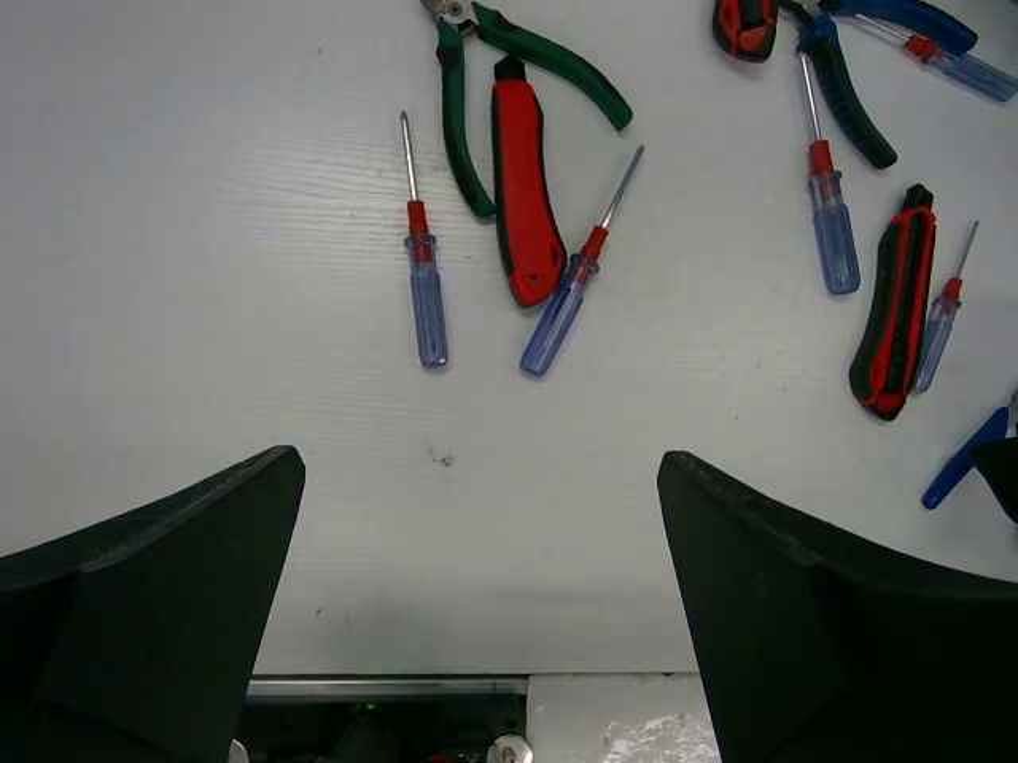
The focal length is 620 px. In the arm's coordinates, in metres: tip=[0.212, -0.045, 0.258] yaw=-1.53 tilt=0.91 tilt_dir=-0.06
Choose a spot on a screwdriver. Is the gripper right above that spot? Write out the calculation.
Screwdriver: at (563, 305)
Going straight down, the gripper lands at: (442, 427)
Gap right in the picture ≈ 0.074 m
Gap up in the picture ≈ 0.075 m
Picture right, in the arm's axes = (cos(yaw), sin(yaw)) = (cos(-1.53), sin(-1.53)) = (0.041, -0.999)
Picture up, in the arm's axes = (-sin(yaw), cos(yaw)) = (0.999, 0.041)
Move = gap right × picture right + gap up × picture up = 0.074 × (0.041, -0.999) + 0.075 × (0.999, 0.041) = (0.078, -0.071) m
New position = tip + move = (0.212, -0.045) + (0.078, -0.071) = (0.290, -0.116) m
Length of the move = √(0.078² + (-0.071)²) = 0.105 m
Lined up (within 0.02 m)? 0.105 ≥ 0.02, so no
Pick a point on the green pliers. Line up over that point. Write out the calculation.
Green pliers: at (493, 24)
Going straight down, the gripper lands at: (442, 427)
Gap right in the picture ≈ 0.029 m
Gap up in the picture ≈ 0.248 m
Picture right, in the arm's axes = (cos(yaw), sin(yaw)) = (cos(-1.53), sin(-1.53)) = (0.041, -0.999)
Picture up, in the arm's axes = (-sin(yaw), cos(yaw)) = (0.999, 0.041)
Move = gap right × picture right + gap up × picture up = 0.029 × (0.041, -0.999) + 0.248 × (0.999, 0.041) = (0.249, -0.019) m
New position = tip + move = (0.212, -0.045) + (0.249, -0.019) = (0.461, -0.064) m
Length of the move = √(0.249² + (-0.019)²) = 0.250 m
Lined up before the move (within 0.02 m)? 0.250 ≥ 0.02, so no
